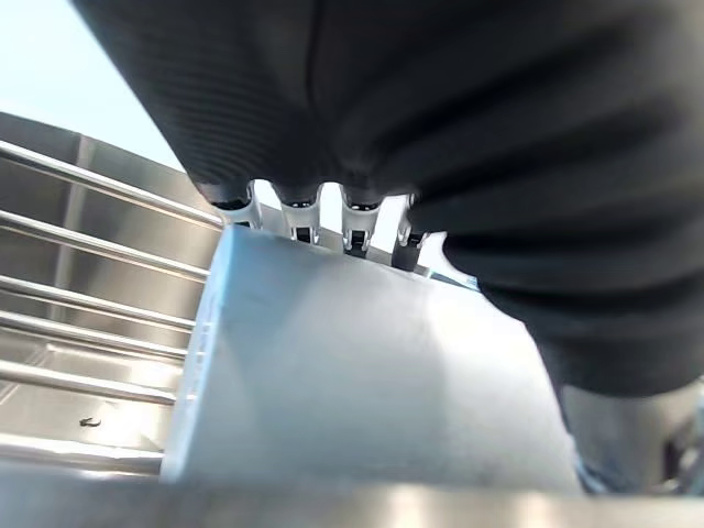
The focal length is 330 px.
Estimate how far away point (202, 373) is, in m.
0.080
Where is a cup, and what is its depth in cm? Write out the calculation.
Location: (363, 374)
Edge pixels: (369, 477), (376, 264)
Span in the image = √((376 - 369)² + (477 - 264)²) = 213 px
Actual span ≈ 5.9 cm
Depth = focal length · actual span / span in the image = 330 · 5.9 / 213 = 9.1 cm
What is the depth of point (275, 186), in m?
0.096
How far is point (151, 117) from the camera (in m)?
0.078
